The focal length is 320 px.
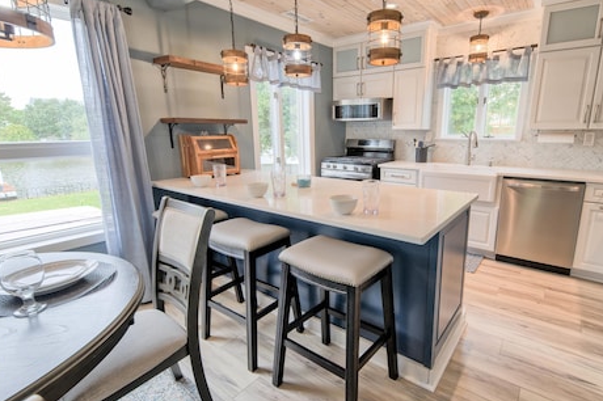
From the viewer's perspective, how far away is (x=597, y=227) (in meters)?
2.40

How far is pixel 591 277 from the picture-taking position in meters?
2.50

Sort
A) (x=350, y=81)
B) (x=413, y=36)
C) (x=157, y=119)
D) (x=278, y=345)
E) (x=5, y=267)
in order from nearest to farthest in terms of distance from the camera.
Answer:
1. (x=5, y=267)
2. (x=278, y=345)
3. (x=157, y=119)
4. (x=413, y=36)
5. (x=350, y=81)

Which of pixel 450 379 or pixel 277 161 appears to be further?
pixel 277 161

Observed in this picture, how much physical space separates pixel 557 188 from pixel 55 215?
4.08 metres

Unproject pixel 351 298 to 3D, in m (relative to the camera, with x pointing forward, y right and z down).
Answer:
(1.33, 0.22, 0.41)

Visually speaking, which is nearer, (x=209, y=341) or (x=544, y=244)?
(x=209, y=341)

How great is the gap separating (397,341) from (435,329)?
247 mm

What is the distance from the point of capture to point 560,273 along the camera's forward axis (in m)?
2.66

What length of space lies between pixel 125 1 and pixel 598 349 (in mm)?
4090

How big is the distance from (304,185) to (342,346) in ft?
3.60

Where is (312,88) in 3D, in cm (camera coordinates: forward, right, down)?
(387, 17, -137)

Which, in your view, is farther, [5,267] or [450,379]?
[450,379]

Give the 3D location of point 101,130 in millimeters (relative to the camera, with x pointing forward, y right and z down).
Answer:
(2464, -1387, -503)

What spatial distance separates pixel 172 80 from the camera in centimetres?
292

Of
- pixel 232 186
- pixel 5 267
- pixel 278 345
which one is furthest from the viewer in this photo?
pixel 232 186

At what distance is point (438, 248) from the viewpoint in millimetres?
1453

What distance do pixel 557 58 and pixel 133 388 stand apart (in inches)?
149

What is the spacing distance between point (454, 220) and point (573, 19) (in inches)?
97.9

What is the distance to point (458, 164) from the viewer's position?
3630 mm

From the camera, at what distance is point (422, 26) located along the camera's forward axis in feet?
11.1

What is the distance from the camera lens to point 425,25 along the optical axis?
11.1ft

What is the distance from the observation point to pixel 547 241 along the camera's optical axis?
2648 mm
